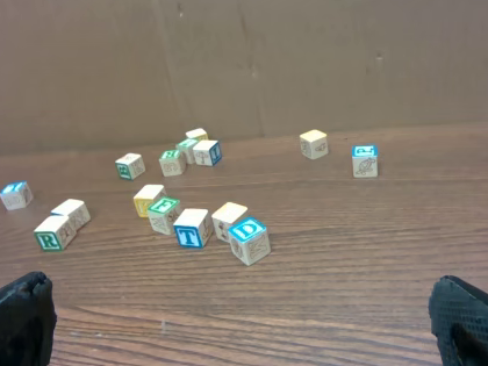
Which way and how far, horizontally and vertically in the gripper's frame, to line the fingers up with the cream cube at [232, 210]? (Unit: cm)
left: 2.1, down: 15.3

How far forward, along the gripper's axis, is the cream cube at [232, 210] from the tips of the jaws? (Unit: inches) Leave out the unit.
10.8

